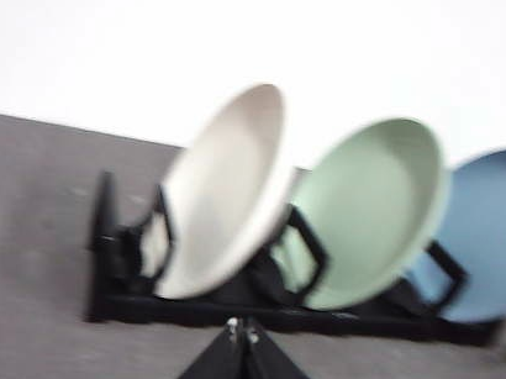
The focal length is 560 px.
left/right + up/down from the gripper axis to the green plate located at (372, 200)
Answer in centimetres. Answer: 12.5 right and 9.5 down
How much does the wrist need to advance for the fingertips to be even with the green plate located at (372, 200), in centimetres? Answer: 40.0
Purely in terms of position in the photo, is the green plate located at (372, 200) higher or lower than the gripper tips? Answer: higher
